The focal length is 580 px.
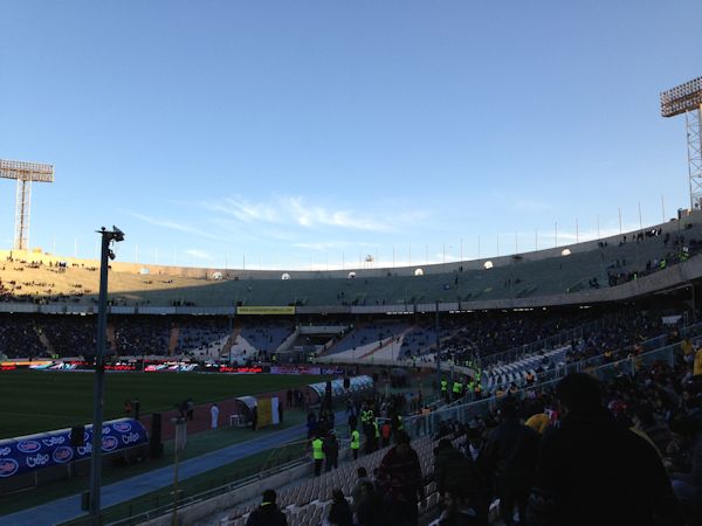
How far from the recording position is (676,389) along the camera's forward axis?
1205 centimetres

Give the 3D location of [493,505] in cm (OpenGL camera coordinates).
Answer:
(214, -366, -875)

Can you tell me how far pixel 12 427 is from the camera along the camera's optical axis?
1092 inches

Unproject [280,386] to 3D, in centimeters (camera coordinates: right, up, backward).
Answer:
(-589, -1027, -4828)

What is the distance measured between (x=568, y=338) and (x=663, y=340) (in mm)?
17880

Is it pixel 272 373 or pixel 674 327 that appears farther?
pixel 272 373

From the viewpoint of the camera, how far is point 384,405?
1185 inches

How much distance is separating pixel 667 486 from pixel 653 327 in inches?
1405

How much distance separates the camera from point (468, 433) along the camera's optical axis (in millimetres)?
8664

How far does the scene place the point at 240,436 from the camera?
2728 centimetres

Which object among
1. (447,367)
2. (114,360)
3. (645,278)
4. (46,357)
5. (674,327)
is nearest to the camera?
(114,360)

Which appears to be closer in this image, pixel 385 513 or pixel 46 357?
pixel 385 513

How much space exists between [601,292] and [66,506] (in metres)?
48.0

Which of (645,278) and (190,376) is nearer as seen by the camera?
(645,278)

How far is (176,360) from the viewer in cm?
7506

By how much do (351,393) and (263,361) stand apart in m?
36.2

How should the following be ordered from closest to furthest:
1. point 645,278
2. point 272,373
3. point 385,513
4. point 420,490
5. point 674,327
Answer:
point 385,513 < point 420,490 < point 674,327 < point 645,278 < point 272,373

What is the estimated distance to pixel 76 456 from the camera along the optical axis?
20.0 metres

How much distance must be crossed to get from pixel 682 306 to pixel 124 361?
6194cm

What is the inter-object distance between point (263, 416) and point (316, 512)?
1943 cm

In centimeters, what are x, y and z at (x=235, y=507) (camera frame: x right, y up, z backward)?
(-304, -647, -1532)

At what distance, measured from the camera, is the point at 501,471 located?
605 cm

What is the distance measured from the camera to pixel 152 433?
22.9 m
